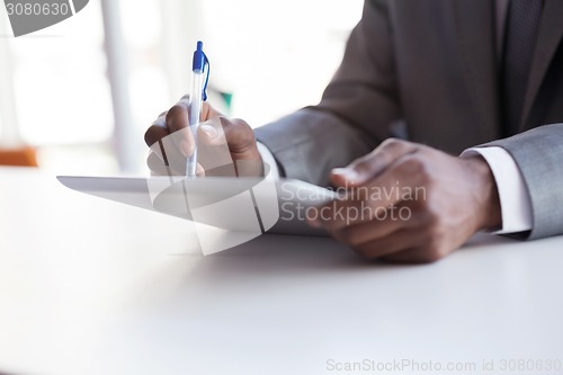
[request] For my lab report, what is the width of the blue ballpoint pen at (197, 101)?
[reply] 1.2 centimetres
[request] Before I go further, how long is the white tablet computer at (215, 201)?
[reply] 22.9 centimetres
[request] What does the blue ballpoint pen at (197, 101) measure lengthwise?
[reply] 12.9 centimetres
